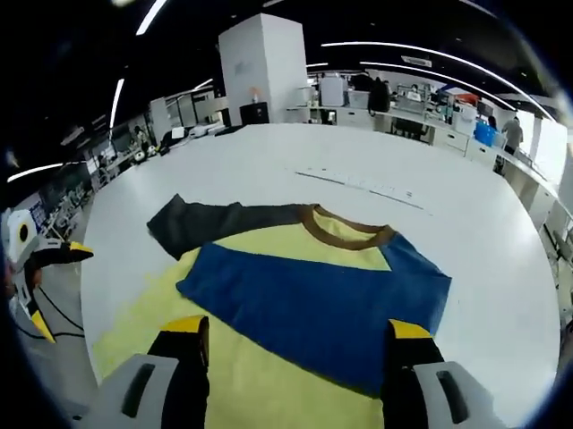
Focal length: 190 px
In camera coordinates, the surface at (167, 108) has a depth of 376 centimetres.
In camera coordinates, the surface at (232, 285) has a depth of 21 centimetres.
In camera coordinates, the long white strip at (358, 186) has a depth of 36 centimetres.
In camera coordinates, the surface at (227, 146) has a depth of 74 centimetres.
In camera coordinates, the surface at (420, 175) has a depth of 39 centimetres.
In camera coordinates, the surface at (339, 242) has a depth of 24 centimetres.
